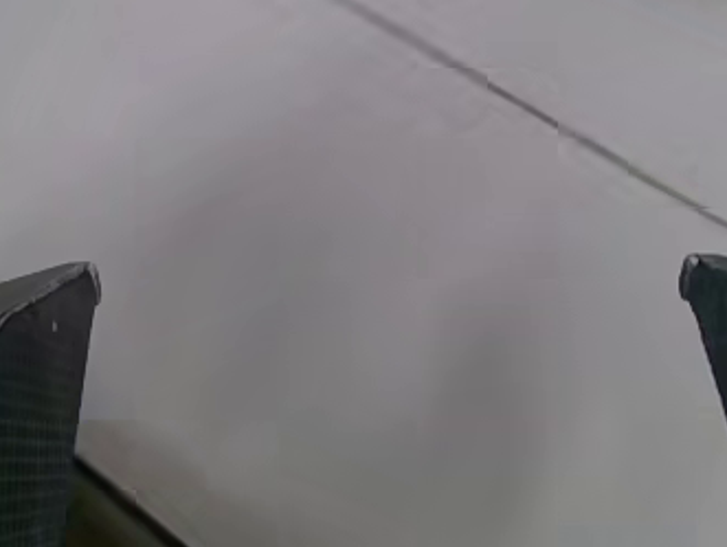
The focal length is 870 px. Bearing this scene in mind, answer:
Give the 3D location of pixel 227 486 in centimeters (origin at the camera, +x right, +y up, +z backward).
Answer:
(-2.7, -4.3, -17.3)

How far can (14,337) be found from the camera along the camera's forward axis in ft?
0.24

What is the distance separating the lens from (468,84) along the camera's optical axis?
25.8cm

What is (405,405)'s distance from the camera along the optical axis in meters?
0.19

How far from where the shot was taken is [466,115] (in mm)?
251

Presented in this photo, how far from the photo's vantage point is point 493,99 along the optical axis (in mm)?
256

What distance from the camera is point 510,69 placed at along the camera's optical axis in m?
0.26

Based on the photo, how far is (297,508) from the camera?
6.83 inches

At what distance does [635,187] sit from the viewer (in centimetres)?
24.4

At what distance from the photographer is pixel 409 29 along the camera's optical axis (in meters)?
0.27
